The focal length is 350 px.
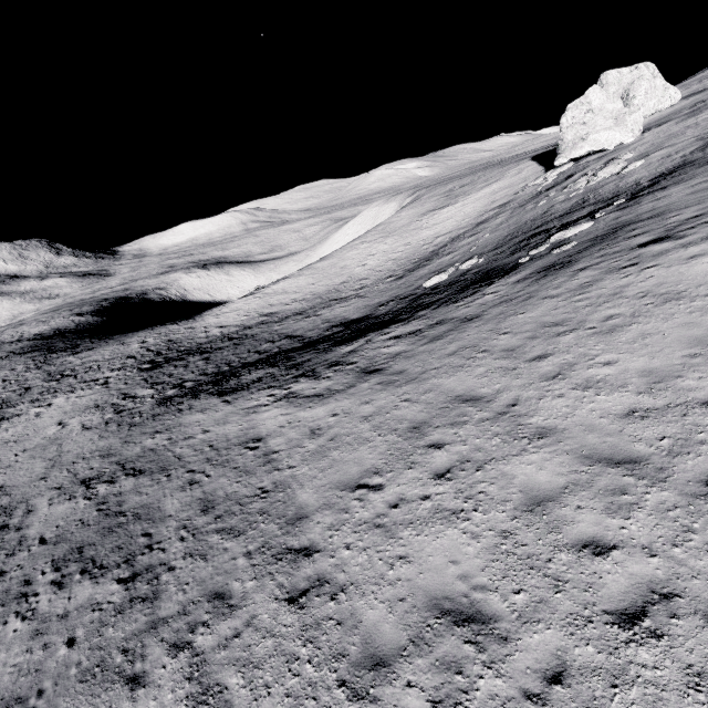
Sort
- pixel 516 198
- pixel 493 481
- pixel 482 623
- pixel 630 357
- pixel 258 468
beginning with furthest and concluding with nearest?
pixel 516 198 > pixel 258 468 > pixel 630 357 > pixel 493 481 > pixel 482 623

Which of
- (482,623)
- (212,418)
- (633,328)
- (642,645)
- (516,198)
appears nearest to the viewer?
(642,645)

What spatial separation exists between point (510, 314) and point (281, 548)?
11351mm

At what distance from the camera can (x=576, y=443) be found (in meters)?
7.73

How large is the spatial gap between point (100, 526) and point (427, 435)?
12486 mm

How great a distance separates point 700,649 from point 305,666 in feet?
19.2

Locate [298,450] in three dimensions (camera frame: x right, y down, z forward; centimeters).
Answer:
(-197, 342, 1251)

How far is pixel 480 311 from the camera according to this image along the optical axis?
617 inches

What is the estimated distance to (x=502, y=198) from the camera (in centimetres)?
4038

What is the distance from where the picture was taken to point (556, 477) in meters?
7.27

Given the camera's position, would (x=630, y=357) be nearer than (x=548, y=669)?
No

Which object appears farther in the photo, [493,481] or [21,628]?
[21,628]

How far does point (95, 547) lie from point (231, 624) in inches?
297

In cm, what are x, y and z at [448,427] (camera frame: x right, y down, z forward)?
(267, 207, 998)

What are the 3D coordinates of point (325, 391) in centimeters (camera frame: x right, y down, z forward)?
(-127, 167, 1599)

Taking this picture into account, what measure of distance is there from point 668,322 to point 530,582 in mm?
7897

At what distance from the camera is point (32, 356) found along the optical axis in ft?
177

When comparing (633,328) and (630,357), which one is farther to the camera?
(633,328)

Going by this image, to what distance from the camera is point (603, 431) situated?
7660 mm

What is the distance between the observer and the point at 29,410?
32.5m

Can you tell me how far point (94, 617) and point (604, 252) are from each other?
68.6 ft

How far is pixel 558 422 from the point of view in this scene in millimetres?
8414

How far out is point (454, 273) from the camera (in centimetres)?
2539
